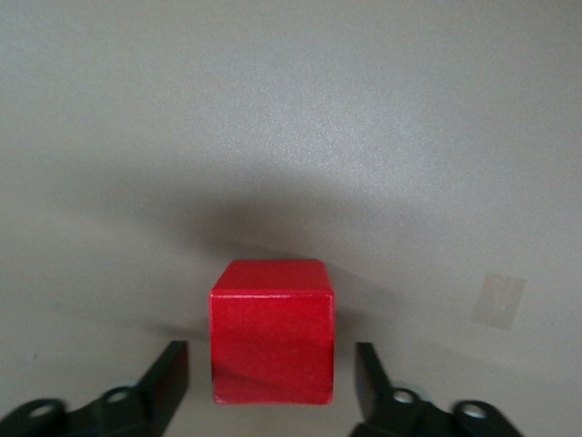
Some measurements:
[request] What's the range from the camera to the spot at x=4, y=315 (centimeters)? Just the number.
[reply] 18.8
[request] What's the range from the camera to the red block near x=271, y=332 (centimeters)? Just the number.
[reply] 14.1
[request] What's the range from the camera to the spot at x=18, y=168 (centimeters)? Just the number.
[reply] 17.7
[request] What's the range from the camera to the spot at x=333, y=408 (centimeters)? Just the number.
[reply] 19.9
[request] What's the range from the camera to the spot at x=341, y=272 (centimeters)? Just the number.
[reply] 18.7
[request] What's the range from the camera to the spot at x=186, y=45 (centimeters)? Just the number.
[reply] 16.9
